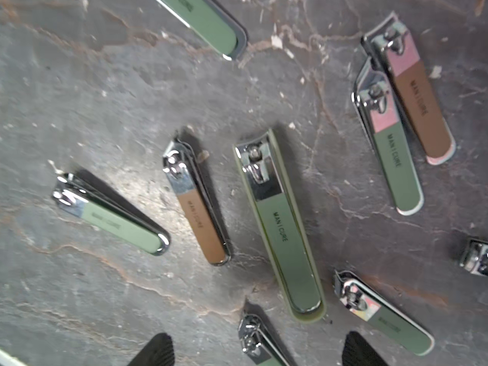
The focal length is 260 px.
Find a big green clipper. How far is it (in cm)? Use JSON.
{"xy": [281, 227], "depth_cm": 11.0}
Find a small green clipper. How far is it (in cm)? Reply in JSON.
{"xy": [272, 361], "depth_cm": 12.5}
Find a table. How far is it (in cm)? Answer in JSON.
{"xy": [17, 104], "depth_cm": 12.3}
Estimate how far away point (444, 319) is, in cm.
12.2
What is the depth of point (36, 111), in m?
0.123
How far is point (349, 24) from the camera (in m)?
0.103
